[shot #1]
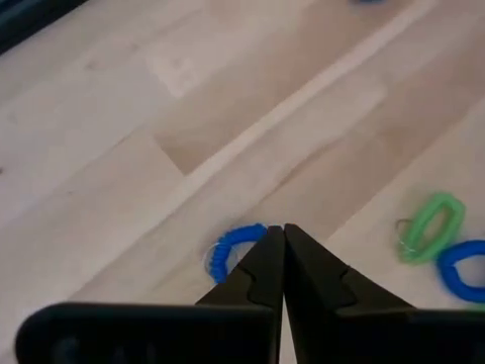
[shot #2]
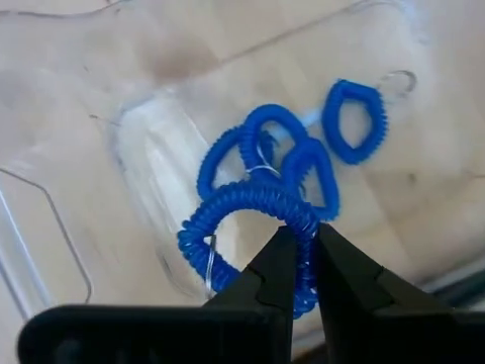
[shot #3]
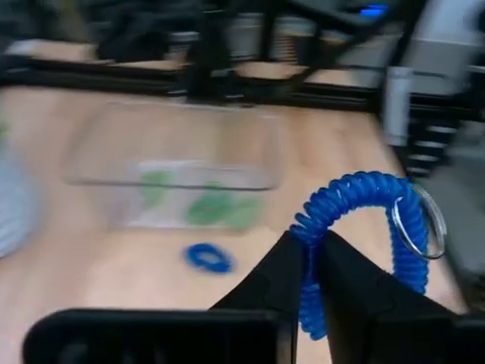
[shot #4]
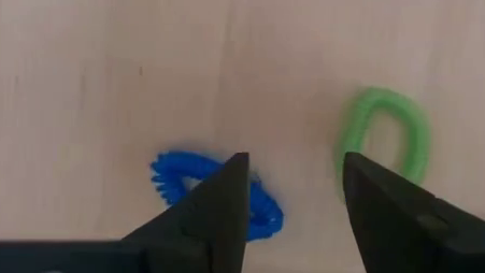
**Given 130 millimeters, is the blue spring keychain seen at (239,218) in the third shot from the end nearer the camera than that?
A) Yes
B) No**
B) No

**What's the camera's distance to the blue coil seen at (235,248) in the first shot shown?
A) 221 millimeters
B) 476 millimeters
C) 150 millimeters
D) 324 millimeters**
A) 221 millimeters

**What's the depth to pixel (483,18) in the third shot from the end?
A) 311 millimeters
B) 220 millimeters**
B) 220 millimeters

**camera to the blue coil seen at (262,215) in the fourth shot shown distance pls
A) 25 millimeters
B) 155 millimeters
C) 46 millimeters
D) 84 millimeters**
B) 155 millimeters

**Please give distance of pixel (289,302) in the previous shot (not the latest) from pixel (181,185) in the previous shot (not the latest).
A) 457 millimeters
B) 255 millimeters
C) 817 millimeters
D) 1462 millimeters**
A) 457 millimeters

